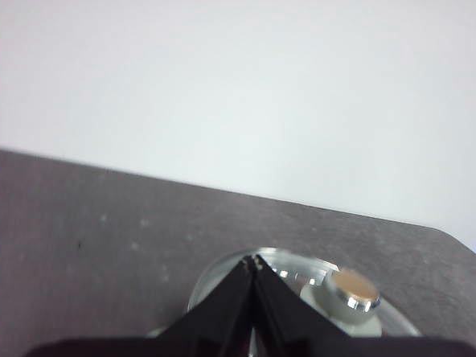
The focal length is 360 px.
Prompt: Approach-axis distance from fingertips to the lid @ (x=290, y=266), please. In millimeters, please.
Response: 231

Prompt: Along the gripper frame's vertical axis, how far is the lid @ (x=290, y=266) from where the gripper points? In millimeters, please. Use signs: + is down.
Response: 143

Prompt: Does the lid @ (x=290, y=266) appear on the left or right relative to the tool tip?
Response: right

